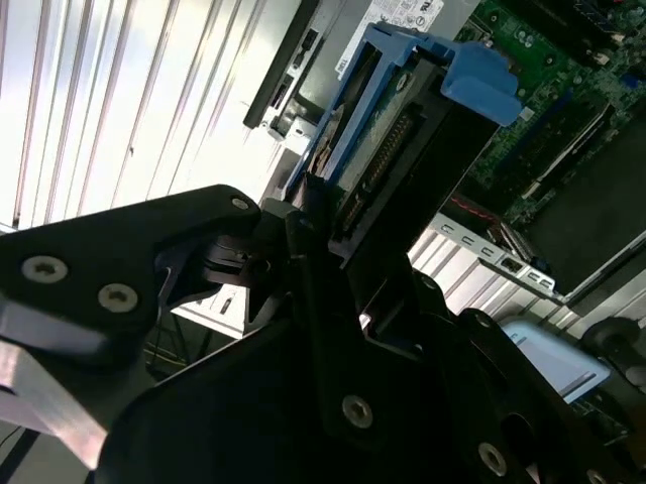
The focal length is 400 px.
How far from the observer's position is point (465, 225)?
0.343 meters

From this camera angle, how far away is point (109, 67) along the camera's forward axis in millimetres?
450

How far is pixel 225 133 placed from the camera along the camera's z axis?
484mm

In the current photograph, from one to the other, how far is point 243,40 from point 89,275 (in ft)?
1.392

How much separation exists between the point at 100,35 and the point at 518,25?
439mm

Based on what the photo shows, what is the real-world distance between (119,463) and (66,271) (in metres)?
0.034

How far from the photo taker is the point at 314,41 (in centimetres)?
27.2

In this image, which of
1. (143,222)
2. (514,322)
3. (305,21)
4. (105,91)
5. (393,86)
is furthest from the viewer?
(514,322)

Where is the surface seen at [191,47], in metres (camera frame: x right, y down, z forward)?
(-0.142, -0.211, 0.435)

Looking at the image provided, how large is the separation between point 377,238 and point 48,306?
82mm

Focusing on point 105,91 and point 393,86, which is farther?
point 105,91

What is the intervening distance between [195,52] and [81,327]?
0.447 metres

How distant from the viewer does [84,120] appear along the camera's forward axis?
19.03 inches

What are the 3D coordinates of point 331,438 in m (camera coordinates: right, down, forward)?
(0.002, 0.030, 0.060)

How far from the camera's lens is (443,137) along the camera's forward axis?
10.2 centimetres

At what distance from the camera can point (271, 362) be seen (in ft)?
0.245

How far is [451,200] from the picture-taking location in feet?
1.088

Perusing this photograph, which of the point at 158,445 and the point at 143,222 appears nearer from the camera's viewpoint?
the point at 158,445

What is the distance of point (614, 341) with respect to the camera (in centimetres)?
60.6

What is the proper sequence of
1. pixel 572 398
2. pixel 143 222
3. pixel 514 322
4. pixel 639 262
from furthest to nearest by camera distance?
pixel 572 398 > pixel 514 322 > pixel 639 262 > pixel 143 222

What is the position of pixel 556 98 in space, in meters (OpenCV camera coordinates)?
(0.252, -0.152, 0.424)

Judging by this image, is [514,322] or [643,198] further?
[514,322]

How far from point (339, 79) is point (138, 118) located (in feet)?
0.983
